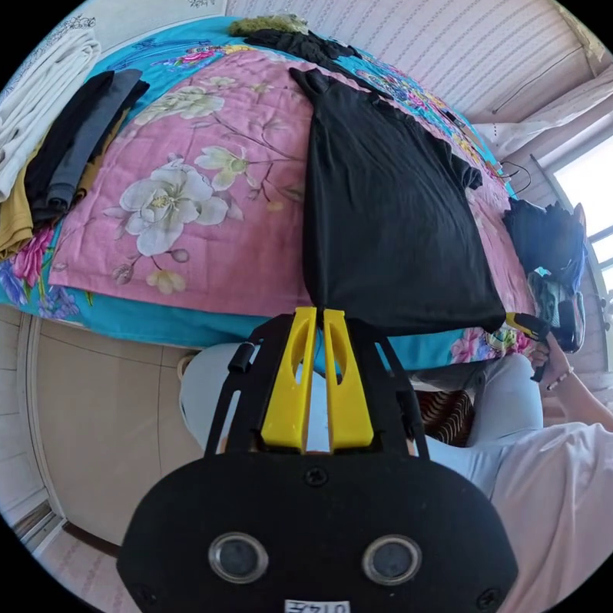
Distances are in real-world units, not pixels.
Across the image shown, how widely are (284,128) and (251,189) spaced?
0.175 meters

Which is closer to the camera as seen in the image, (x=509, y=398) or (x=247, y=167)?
(x=247, y=167)

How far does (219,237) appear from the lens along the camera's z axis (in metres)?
0.236

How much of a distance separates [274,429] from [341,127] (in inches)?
20.12

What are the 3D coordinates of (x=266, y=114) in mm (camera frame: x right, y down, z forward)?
(-88, -372, 318)

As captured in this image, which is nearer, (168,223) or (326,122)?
(168,223)

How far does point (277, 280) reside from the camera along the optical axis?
25.8 cm

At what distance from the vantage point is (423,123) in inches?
24.97

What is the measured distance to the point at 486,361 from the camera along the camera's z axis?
507 millimetres

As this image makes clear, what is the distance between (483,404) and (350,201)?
1.851 feet

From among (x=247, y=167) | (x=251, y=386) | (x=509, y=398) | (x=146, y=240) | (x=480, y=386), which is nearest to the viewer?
(x=251, y=386)

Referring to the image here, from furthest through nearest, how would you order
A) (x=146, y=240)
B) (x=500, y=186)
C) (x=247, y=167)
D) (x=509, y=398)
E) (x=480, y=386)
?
1. (x=500, y=186)
2. (x=480, y=386)
3. (x=509, y=398)
4. (x=247, y=167)
5. (x=146, y=240)

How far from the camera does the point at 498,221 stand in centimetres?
61.0

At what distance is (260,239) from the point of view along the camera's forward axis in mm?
253

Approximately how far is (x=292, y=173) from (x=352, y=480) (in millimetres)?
347

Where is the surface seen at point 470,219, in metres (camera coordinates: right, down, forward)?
(0.442, -0.240, 0.451)

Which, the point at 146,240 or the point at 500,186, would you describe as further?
the point at 500,186

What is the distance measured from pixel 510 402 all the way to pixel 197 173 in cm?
74.6

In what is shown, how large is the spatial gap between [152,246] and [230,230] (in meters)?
0.095

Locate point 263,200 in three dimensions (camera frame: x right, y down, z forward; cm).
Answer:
(-5.9, -13.8, 26.3)

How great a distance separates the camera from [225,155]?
253 millimetres

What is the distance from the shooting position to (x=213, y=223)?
23.4cm

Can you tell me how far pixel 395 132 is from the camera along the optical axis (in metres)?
0.434
